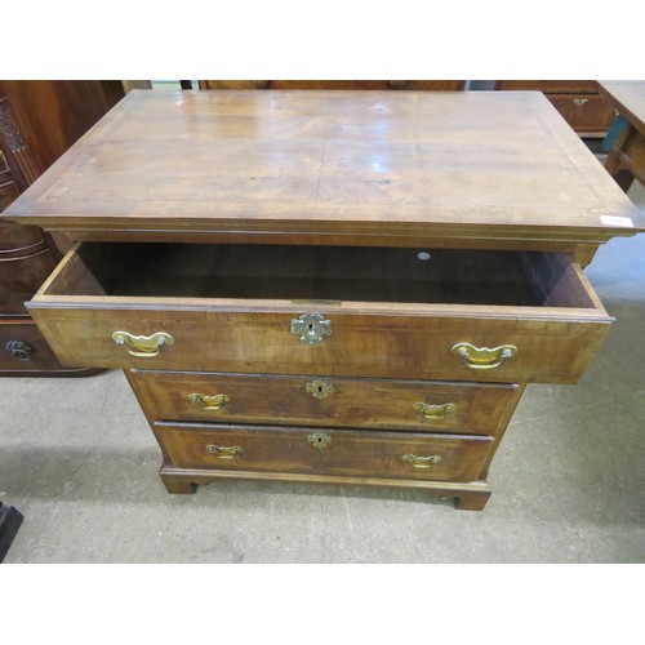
What length does the brass hardware located at 142,343 have? Use centimeters. No need to be exact. Answer in a sentence. -> The actual length of the brass hardware located at 142,343 is close to 9cm.
I wonder which is bigger, the drawer front located at 332,323 or the brass drop handle located at 484,355. Answer in a sentence. -> Physically, out of the brass drop handle located at 484,355 and the drawer front located at 332,323, the larger is the drawer front.
Depth of the brass hardware located at 142,343 from the viewer? Use centimeters. No need to be exact. Answer in a sentence. -> Looking through the camera, the brass hardware located at 142,343 is about 89cm away.
